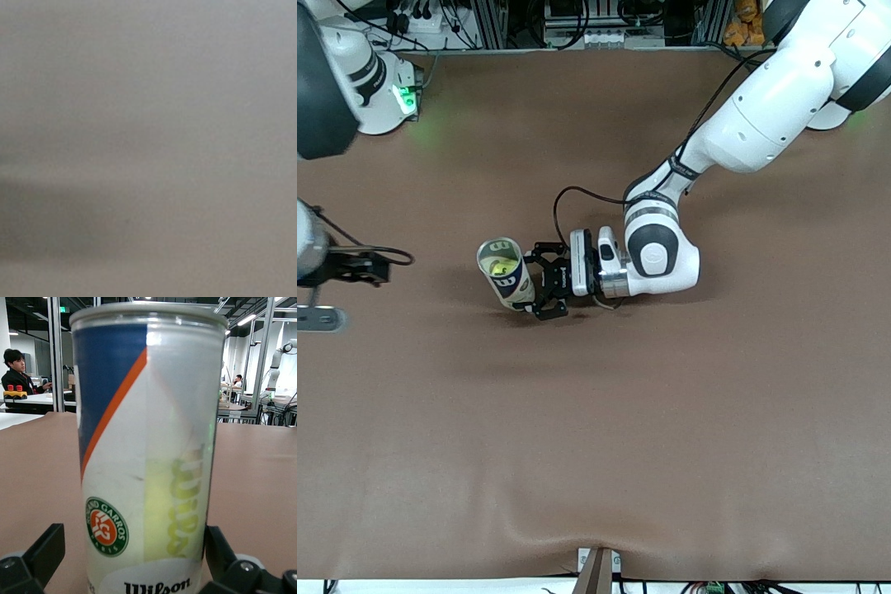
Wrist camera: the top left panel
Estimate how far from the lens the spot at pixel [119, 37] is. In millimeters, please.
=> 484
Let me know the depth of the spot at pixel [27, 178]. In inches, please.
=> 20.5
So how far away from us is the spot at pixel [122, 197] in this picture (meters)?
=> 0.531
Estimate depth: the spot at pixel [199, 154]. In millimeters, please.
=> 521
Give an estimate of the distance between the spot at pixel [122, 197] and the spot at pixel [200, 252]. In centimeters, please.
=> 9.4
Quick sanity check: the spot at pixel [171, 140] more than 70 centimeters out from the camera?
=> No
